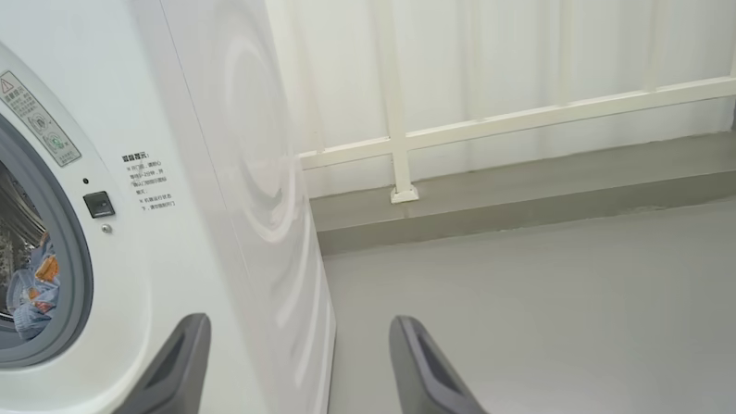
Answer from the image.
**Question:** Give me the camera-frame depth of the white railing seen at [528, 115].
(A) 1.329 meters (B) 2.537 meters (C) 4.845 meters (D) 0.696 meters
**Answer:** (A) 1.329 meters

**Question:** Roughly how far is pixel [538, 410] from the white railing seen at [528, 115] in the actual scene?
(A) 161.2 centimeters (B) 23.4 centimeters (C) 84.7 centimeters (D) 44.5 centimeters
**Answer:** (C) 84.7 centimeters

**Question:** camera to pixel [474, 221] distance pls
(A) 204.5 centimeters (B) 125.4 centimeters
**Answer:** (B) 125.4 centimeters

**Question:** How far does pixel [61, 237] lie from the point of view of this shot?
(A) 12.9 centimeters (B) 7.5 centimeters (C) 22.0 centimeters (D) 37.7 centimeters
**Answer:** (D) 37.7 centimeters

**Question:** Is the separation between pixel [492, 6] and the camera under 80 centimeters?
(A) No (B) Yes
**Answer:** (A) No

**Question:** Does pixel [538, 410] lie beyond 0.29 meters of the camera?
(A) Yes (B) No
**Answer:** (A) Yes

